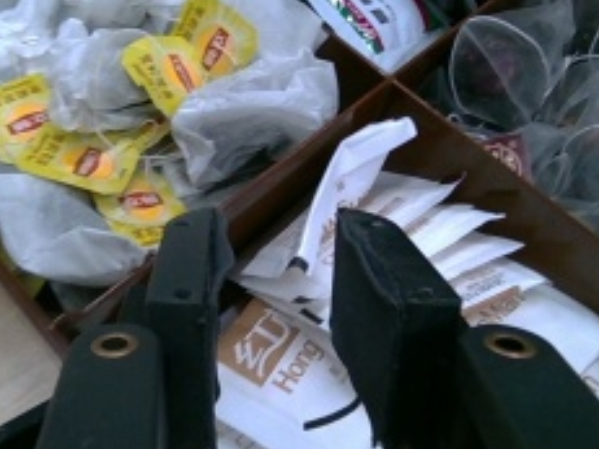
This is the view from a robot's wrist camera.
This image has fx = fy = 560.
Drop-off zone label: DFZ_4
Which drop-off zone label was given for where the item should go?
The drop-off zone label is DFZ_4.
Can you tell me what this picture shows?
A black two-fingered gripper reaches into a brown divided box holding white paper sachets, with yellow-tagged tea bags and other packets in the neighbouring compartments.
what is distance between the surface at (125, 214) and the white paper sachets at (447, 229)
Just about 3.7 inches.
is the surface at (125, 214) behind the surface at (340, 11) depth-wise
(yes/no)
No.
Compared with the surface at (325, 6), is the surface at (242, 208) closer to the camera? (yes/no)
Yes.
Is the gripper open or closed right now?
The gripper is open.
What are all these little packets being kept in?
A brown box with compartments.
